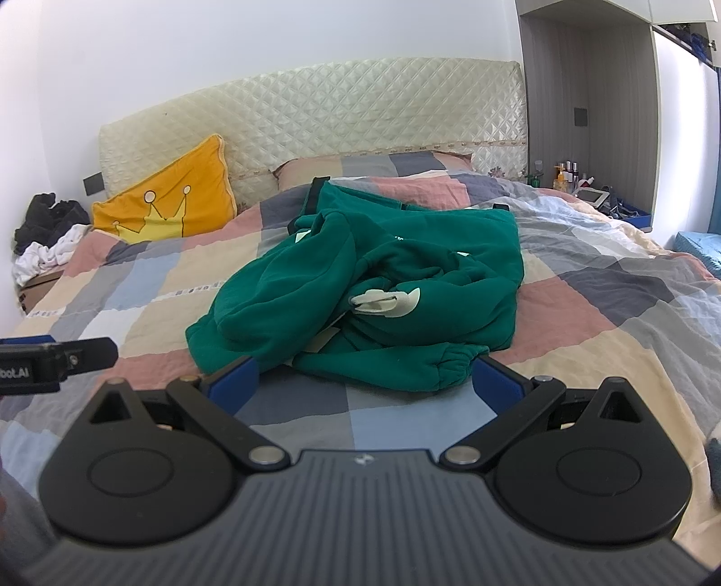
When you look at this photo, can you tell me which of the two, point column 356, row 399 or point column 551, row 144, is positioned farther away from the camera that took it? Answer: point column 551, row 144
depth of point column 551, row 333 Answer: about 40.5 centimeters
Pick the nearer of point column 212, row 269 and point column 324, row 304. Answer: point column 324, row 304
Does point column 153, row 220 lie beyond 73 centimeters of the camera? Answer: yes
